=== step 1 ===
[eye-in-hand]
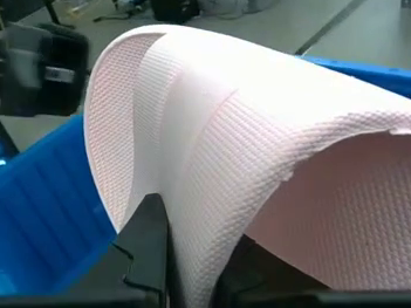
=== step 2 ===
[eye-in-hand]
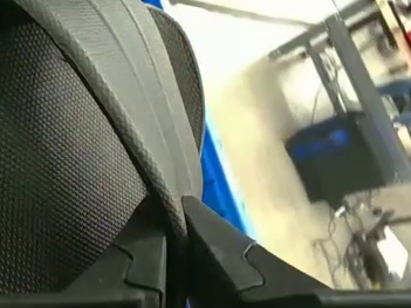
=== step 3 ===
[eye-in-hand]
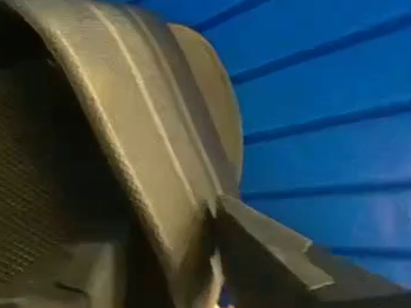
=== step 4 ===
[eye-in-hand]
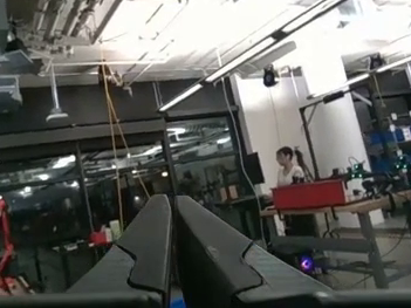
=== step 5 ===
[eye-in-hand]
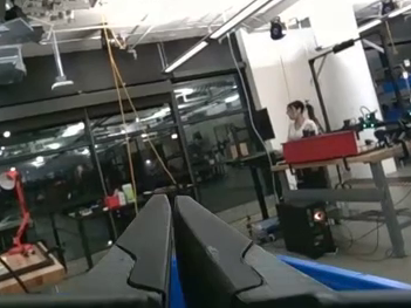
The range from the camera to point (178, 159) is 526 centimetres.
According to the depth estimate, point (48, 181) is 456 centimetres from the camera.
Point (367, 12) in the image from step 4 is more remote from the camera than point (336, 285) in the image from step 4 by 103 centimetres.
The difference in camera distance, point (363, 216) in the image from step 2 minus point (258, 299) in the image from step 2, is 304 centimetres.
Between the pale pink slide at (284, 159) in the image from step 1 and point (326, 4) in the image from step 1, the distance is 355 centimetres.
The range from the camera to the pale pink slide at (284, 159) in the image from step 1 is 7 centimetres.
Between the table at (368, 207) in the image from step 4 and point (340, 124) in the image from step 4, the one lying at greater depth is point (340, 124) in the image from step 4.
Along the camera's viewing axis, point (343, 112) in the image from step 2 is 269 centimetres out.
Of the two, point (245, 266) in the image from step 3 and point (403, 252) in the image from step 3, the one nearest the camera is point (245, 266) in the image from step 3.
